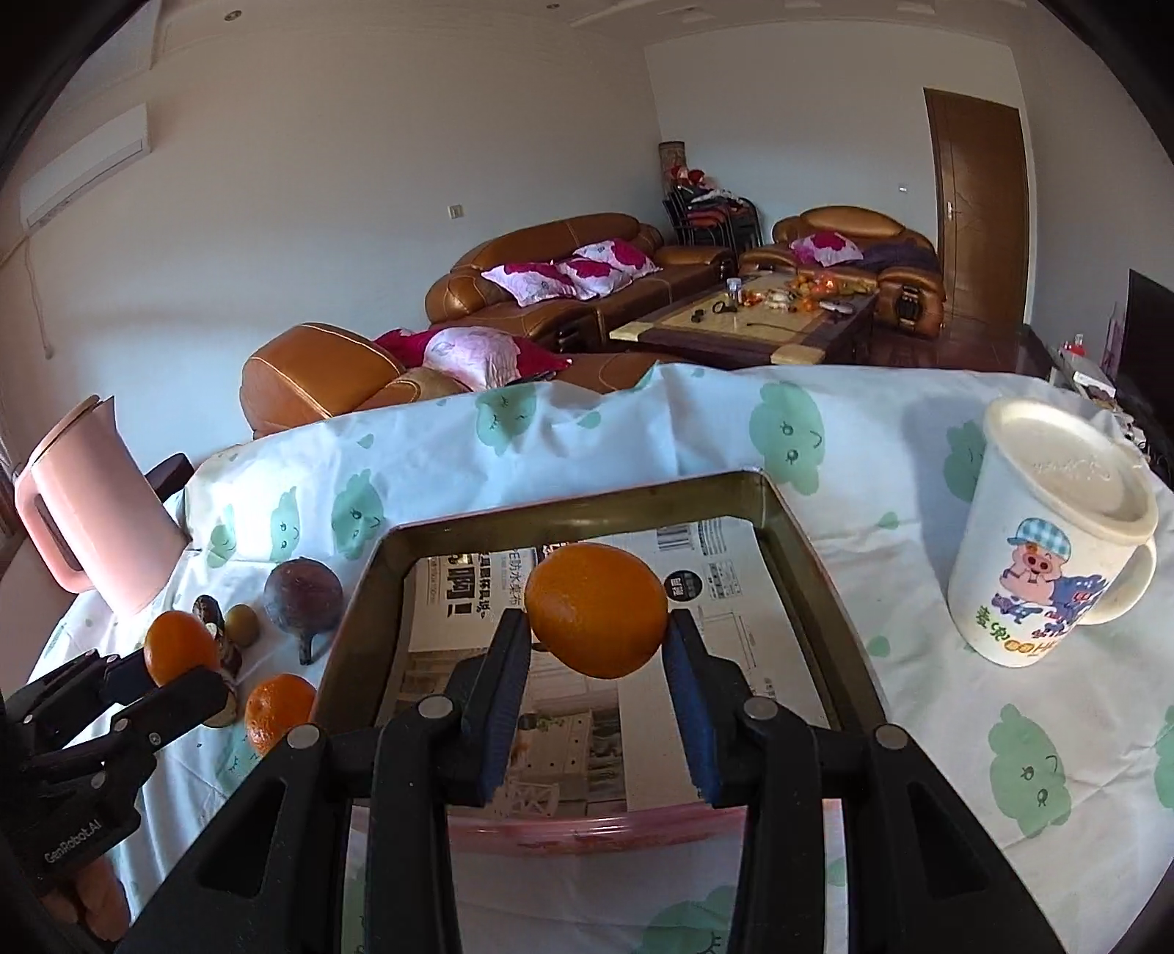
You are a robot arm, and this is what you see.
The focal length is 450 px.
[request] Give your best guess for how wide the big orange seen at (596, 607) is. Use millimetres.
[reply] About 37mm across.
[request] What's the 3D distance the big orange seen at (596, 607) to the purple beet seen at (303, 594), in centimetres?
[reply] Best guess: 19.1cm.
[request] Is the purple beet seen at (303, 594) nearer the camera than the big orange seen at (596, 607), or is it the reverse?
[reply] That's the big orange.
